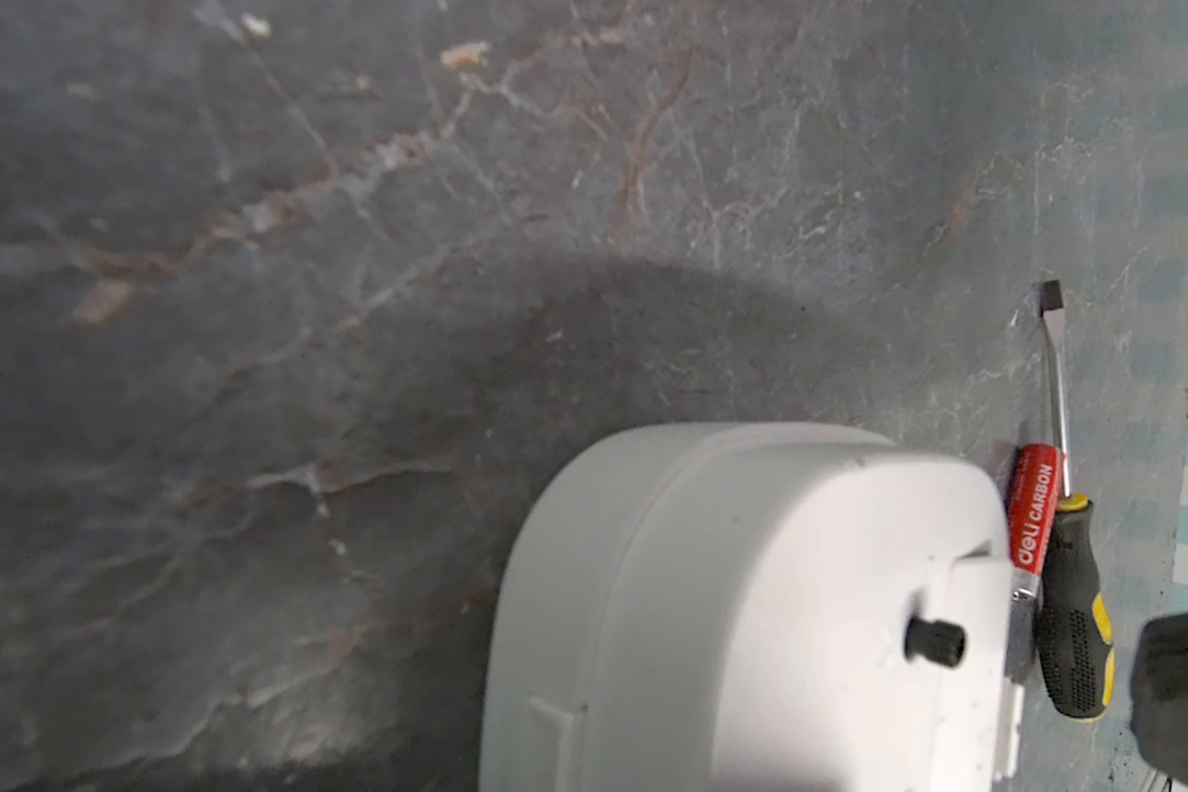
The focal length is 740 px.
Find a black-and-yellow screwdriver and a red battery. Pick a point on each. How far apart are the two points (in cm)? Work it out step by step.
Black-and-yellow screwdriver: pixel (1075, 637), depth ≈ 27.3 cm
Red battery: pixel (1031, 505), depth ≈ 23.9 cm
Gap across the image ≈ 5.9 cm
Depth gap = 27.3 − 23.9 = 3.4 cm
Total distance = √(gap across the image² + depth gap²) = √(5.9² + 3.4²) = 6.8 cm
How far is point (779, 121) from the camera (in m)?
0.133
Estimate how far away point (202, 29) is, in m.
0.068
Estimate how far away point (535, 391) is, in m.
0.100
